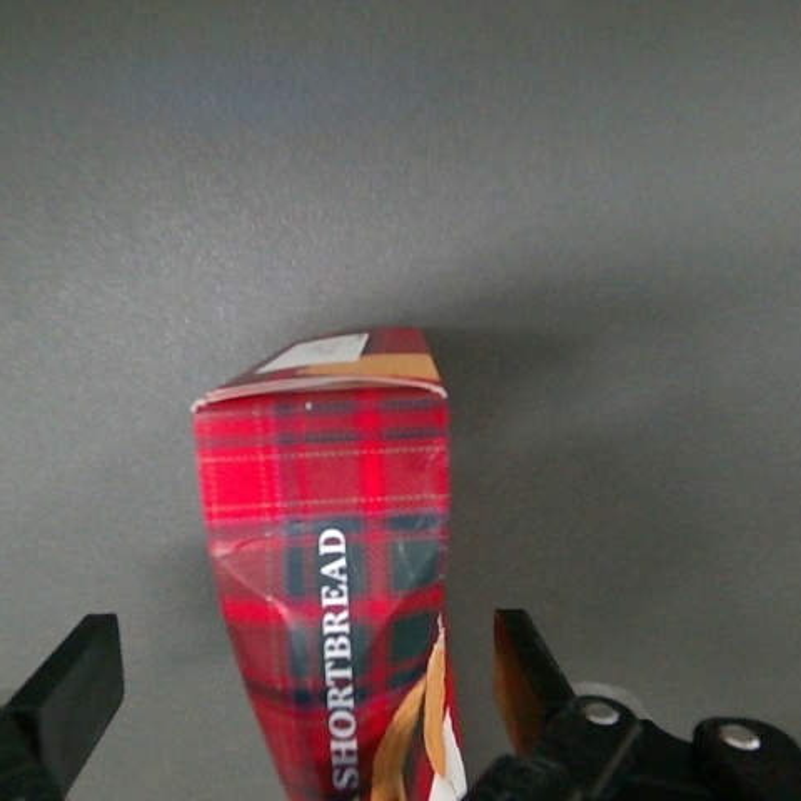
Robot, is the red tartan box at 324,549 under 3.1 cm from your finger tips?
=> No
